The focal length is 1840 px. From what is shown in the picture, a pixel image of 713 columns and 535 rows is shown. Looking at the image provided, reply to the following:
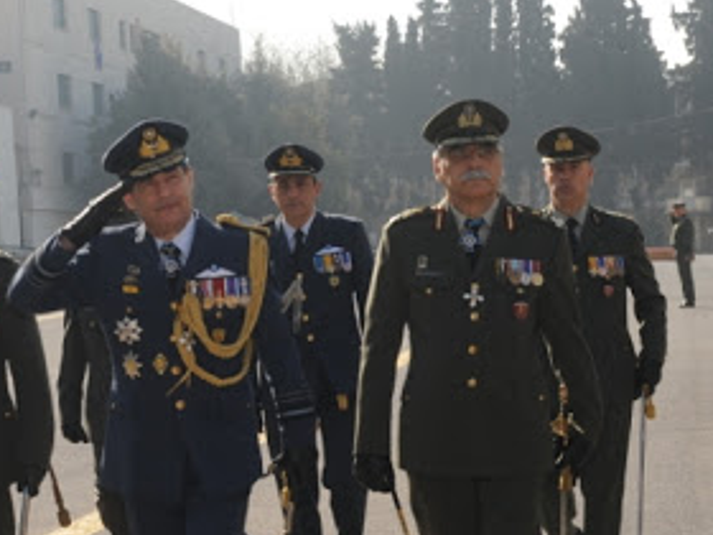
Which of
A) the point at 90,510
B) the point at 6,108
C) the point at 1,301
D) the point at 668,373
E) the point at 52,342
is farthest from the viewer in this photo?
the point at 6,108

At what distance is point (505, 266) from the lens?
237 inches

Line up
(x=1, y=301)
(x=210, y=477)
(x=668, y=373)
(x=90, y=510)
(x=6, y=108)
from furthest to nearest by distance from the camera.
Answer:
(x=6, y=108) > (x=668, y=373) > (x=90, y=510) > (x=1, y=301) > (x=210, y=477)

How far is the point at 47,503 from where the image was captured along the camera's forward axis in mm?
11567

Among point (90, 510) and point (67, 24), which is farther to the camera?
point (67, 24)

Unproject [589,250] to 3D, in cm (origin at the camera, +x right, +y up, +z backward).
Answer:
(103, 7, -817)

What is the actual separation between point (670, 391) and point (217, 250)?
13068 millimetres

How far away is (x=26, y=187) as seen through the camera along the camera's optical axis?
75.0 metres

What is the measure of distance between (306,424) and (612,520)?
87.4 inches

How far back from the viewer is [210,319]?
18.6ft

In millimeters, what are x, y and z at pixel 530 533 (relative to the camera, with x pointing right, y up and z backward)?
(560, -854, -5880)

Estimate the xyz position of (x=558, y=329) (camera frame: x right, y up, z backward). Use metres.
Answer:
(0.67, -0.21, -6.08)

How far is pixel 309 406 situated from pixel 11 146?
69.6 metres

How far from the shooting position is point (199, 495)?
18.2 ft

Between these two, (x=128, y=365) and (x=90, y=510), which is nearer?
(x=128, y=365)

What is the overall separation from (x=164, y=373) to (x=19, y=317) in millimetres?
1060

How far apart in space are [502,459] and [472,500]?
0.72ft

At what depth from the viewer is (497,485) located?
19.3 ft

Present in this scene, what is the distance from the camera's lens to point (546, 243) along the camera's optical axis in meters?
6.07

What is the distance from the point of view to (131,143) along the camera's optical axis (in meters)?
5.61

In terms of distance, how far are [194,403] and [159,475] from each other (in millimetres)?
243

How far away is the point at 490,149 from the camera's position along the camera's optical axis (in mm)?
6025

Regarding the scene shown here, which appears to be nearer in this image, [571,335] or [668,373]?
[571,335]
